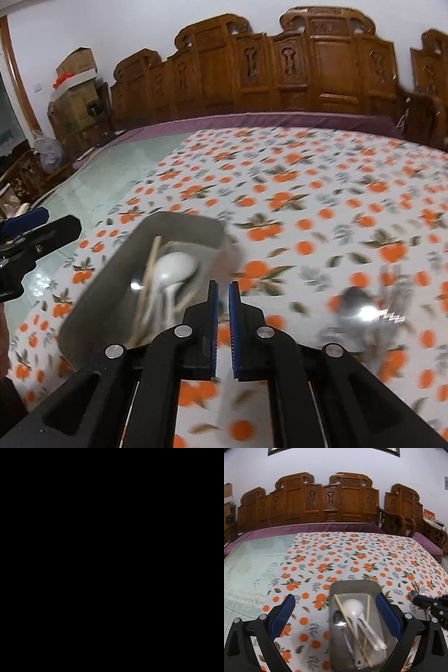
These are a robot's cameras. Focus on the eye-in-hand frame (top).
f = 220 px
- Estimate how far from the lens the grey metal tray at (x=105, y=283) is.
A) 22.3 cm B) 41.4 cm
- A
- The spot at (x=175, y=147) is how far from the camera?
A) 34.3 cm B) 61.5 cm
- B
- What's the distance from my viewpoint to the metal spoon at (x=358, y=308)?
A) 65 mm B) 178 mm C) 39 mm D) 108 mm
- B
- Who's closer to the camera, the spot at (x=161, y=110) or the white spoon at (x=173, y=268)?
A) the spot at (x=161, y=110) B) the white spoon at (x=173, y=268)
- B
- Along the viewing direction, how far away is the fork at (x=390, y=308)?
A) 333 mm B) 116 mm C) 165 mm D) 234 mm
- C
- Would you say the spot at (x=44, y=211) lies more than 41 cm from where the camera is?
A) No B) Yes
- A
